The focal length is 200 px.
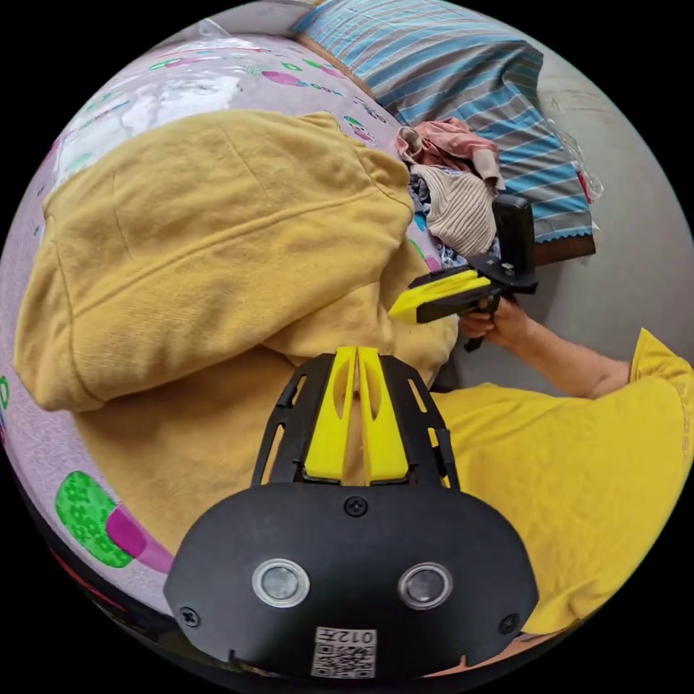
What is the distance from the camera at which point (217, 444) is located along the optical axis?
0.185m

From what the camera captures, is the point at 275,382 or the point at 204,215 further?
the point at 275,382

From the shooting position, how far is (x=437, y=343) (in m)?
0.435

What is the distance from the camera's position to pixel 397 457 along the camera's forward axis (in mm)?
66

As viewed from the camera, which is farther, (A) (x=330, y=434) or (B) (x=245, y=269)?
(B) (x=245, y=269)

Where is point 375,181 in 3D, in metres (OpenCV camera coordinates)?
(0.041, -0.290, 0.266)

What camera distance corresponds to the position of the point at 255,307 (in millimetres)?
170

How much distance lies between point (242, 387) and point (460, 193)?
0.807 m

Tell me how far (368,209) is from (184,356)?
28.8cm

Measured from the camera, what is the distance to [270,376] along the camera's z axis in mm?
234

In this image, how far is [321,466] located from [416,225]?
672 millimetres

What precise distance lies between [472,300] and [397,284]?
0.624ft

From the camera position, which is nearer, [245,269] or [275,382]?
[245,269]

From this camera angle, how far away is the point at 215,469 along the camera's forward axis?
0.178 m

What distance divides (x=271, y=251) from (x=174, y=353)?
12.8cm

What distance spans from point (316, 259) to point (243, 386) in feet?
0.539

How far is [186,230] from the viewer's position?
0.118m

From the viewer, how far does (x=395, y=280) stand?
337 mm

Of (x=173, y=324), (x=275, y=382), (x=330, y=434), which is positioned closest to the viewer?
(x=330, y=434)

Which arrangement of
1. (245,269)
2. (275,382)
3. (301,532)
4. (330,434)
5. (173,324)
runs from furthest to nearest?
(275,382)
(245,269)
(173,324)
(330,434)
(301,532)

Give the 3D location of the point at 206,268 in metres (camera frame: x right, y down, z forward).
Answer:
(-0.123, -0.072, 0.138)

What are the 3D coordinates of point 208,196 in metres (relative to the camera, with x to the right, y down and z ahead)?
(-0.132, -0.145, 0.125)

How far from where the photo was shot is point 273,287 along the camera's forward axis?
179 millimetres
